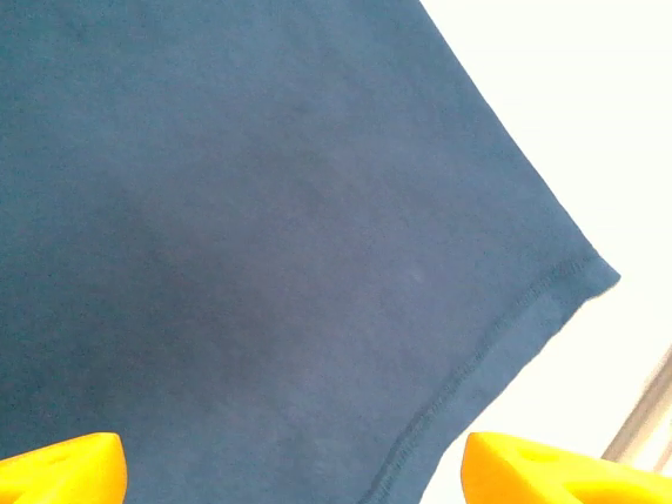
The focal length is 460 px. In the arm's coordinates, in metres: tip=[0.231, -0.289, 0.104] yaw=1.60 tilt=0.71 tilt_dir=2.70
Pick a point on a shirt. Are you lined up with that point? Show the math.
Shirt: at (214, 235)
Going straight down, the gripper lands at: (210, 414)
Offset right in the image ~ -0.001 m
Offset up in the image ~ 0.066 m
Image right, in the arm's axes = (cos(yaw), sin(yaw)) = (cos(1.60), sin(1.60)) = (-0.029, 1.000)
Image up, in the arm's axes = (-sin(yaw), cos(yaw)) = (-1.000, -0.029)
Move = offset right * image right + offset up * image up = -0.001 * (-0.029, 1.000) + 0.066 * (-1.000, -0.029) = (-0.066, -0.003) m
Goal = tip + move = (0.231, -0.289) + (-0.066, -0.003) = (0.165, -0.292) m
Length of the move = sqrt((-0.066)**2 + (-0.003)**2) = 0.066 m
Lined up (within 0.02 m)? 0.066 >= 0.02, so no
